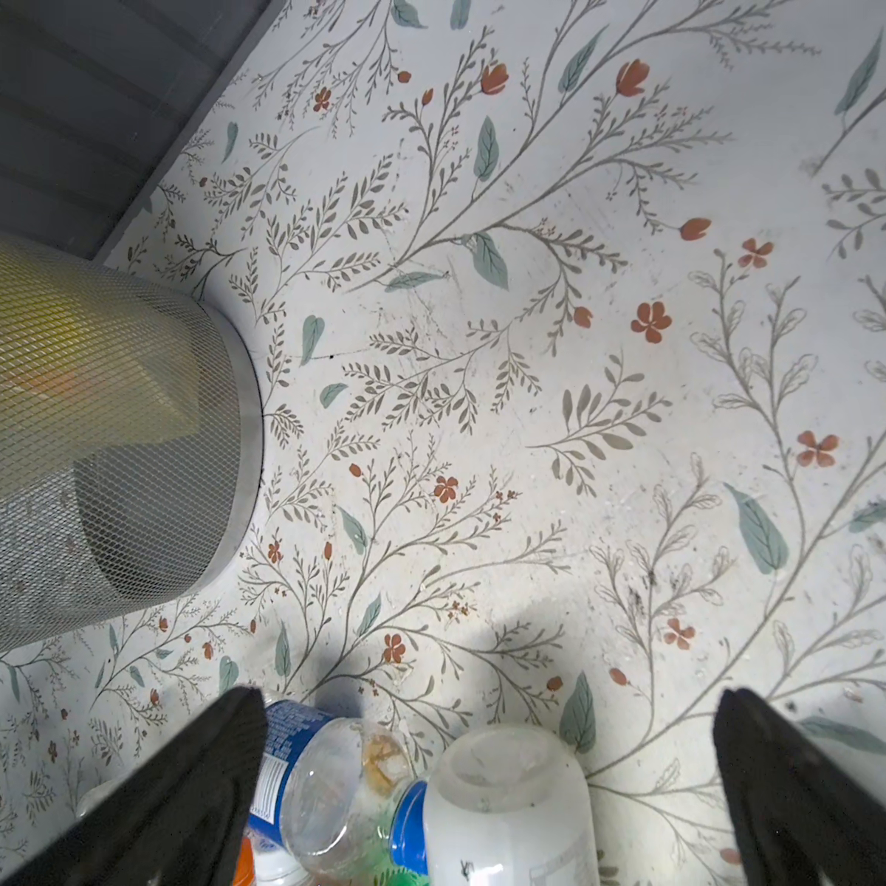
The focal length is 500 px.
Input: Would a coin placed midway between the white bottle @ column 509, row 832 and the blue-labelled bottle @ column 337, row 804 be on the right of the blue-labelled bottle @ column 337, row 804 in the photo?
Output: Yes.
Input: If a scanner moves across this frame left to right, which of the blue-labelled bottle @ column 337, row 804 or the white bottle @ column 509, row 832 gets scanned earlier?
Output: The blue-labelled bottle.
